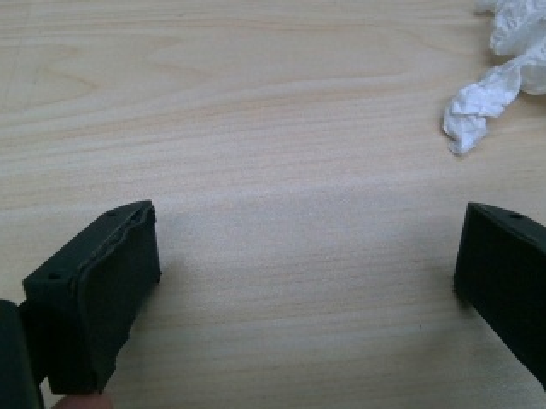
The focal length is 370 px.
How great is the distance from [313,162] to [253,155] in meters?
0.019

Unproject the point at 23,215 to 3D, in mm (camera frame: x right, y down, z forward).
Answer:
(-75, 3, 111)

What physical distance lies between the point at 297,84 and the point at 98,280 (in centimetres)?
9.9

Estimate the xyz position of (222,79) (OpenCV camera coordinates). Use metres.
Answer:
(-0.019, -0.046, 0.137)

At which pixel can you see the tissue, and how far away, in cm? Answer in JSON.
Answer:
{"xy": [540, 65], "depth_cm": 12.0}

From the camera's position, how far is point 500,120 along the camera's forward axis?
0.126 metres

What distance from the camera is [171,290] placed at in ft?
0.327

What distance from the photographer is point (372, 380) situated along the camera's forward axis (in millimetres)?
89

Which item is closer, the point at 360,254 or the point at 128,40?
the point at 360,254

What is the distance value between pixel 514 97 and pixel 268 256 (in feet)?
0.320

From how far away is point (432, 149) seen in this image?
0.121 meters

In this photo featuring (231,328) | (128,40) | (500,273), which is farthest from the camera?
(128,40)

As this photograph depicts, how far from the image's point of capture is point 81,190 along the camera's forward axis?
11.5 centimetres

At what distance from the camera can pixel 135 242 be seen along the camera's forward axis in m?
0.077

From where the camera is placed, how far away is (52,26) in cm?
15.2

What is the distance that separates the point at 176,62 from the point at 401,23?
9.2 cm

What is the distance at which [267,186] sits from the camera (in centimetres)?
11.5

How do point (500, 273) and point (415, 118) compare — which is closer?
point (500, 273)
